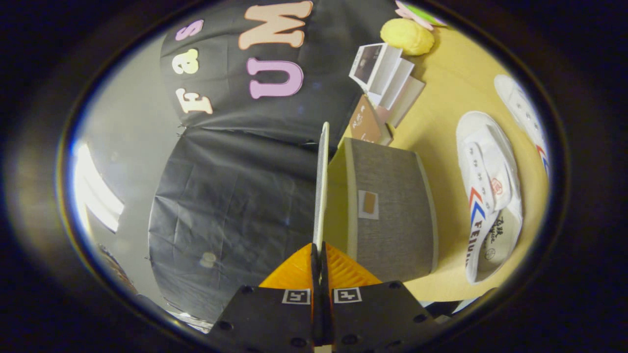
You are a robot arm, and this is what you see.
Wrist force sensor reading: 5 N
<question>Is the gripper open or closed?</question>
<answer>The gripper looks closed, with its fingers together around the edge of the grey box.</answer>
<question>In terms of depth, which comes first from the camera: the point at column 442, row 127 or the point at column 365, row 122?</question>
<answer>Looks like the point at column 442, row 127.</answer>
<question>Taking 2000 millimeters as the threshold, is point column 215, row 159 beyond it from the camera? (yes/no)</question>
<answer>no</answer>
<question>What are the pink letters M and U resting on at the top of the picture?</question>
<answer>On a black surface</answer>
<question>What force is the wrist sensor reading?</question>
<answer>The wrist sensor is reading 5 N.</answer>
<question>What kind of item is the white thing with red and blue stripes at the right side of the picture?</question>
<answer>Shoe</answer>
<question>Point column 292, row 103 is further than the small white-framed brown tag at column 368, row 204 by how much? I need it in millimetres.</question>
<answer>My estimate is 634 millimeters.</answer>
